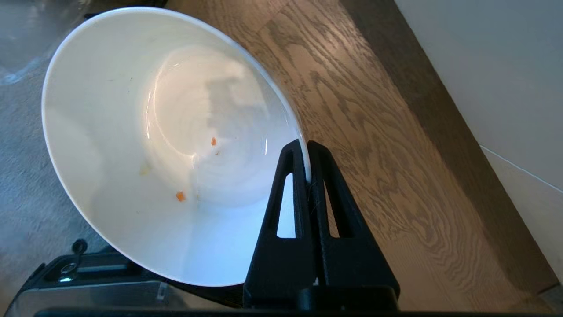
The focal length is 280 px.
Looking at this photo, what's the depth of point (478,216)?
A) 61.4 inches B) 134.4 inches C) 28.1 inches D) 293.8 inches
C) 28.1 inches
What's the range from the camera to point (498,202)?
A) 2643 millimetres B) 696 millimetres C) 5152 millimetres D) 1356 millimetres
B) 696 millimetres
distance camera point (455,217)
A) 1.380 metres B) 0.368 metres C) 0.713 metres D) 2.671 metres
C) 0.713 metres
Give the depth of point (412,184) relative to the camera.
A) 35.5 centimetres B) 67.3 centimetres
B) 67.3 centimetres
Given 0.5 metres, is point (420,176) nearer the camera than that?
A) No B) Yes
A) No
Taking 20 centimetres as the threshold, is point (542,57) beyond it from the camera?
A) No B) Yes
B) Yes
